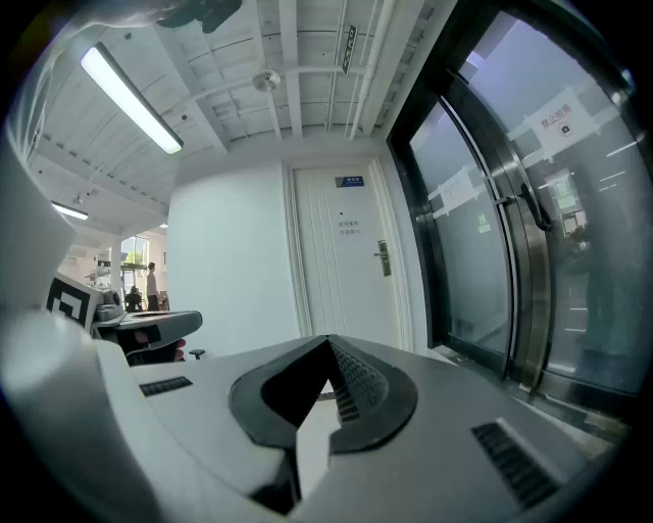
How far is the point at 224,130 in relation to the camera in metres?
1.22

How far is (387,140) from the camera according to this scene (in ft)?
4.88

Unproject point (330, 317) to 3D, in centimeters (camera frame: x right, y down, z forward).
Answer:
(2.6, 50.8, 131.3)

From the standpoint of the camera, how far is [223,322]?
118.0cm

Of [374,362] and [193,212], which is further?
[193,212]

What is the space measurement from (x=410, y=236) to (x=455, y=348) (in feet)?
3.77

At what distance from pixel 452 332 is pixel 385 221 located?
1.23 metres

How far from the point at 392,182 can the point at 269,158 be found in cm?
130.6

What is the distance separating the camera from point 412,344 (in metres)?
1.28

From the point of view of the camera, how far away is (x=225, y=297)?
1208mm

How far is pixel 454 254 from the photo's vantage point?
106.6cm

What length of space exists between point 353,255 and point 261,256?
0.81m

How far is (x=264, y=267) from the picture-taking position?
1270mm

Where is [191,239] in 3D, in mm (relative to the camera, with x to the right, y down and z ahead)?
(-1351, -202, 1234)

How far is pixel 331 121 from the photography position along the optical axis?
4.567 ft

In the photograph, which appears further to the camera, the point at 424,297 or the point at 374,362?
the point at 424,297

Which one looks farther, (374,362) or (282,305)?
(282,305)

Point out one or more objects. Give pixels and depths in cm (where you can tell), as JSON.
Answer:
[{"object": "person", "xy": [151, 283]}, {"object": "handle", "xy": [384, 257], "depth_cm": 138.1}]
